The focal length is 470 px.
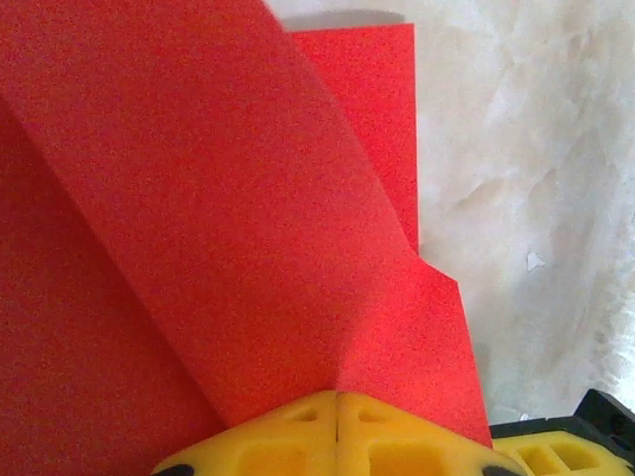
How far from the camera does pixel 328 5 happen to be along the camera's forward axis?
0.075m

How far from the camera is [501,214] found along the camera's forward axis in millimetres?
130

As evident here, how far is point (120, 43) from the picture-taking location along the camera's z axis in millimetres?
56

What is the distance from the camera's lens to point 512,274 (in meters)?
0.144

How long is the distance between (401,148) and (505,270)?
2.66 inches

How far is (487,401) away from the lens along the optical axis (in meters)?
0.153

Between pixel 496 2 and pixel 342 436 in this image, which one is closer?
pixel 342 436

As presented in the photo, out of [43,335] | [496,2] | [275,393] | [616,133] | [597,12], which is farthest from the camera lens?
[616,133]

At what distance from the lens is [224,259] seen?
71 mm

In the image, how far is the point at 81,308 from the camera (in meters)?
0.061

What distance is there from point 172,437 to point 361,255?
4.4 cm

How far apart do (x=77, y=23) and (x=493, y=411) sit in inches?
6.39

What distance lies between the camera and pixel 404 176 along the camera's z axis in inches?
3.76

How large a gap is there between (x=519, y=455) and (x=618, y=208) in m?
0.136

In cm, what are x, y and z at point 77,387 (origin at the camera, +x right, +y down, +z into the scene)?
(-3.2, 2.0, 6.3)

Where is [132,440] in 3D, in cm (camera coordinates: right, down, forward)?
(-2.8, 3.0, 6.9)

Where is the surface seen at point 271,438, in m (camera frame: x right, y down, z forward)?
(-0.007, 0.031, 0.072)

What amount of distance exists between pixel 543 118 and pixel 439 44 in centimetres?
5.7

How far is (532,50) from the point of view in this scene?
0.399 ft

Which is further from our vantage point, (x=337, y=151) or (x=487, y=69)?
(x=487, y=69)

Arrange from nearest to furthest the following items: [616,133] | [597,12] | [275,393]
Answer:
[275,393] → [597,12] → [616,133]
